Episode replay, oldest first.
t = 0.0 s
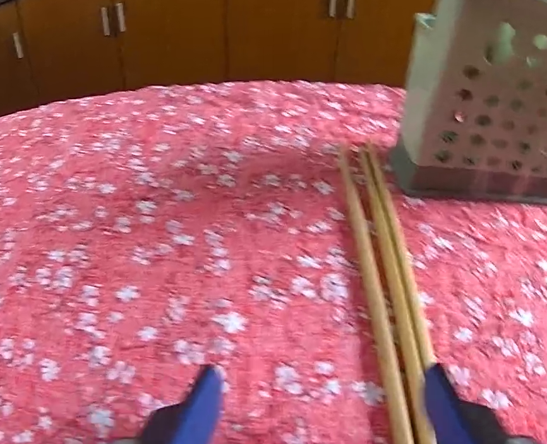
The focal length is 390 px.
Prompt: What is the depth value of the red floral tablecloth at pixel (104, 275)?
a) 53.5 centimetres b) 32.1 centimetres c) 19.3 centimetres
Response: c) 19.3 centimetres

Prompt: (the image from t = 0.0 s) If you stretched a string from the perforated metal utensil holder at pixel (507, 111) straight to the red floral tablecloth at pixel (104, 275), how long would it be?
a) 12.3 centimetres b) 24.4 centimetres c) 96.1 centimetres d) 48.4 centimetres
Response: b) 24.4 centimetres

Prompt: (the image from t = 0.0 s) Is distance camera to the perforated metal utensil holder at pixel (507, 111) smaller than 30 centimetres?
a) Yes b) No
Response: a) Yes

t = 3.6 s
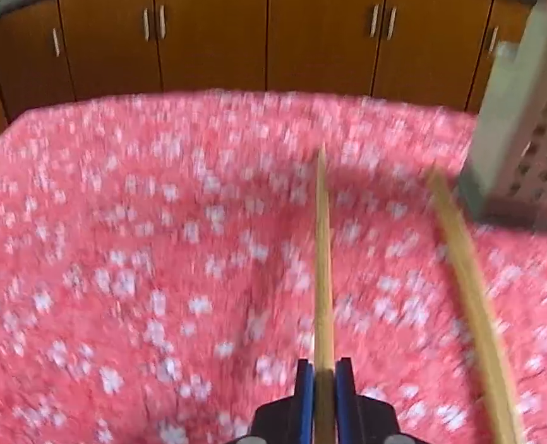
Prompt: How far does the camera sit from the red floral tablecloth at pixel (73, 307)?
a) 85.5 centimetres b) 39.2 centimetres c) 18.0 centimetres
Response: c) 18.0 centimetres

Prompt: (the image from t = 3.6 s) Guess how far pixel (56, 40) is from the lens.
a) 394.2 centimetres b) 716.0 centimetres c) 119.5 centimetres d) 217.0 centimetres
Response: c) 119.5 centimetres

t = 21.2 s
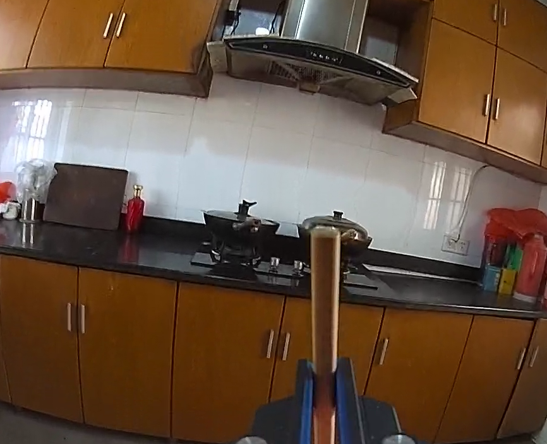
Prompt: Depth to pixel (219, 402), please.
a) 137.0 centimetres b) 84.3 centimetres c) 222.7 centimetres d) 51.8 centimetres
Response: a) 137.0 centimetres

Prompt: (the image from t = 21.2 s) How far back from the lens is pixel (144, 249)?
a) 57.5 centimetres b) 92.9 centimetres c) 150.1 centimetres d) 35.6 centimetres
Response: c) 150.1 centimetres

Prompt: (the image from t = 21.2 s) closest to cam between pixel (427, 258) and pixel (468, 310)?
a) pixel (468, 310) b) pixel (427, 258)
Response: a) pixel (468, 310)

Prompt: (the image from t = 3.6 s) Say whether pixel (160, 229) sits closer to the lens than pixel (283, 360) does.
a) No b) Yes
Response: a) No

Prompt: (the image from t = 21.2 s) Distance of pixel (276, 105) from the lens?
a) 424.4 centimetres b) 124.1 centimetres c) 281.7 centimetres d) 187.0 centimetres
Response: d) 187.0 centimetres

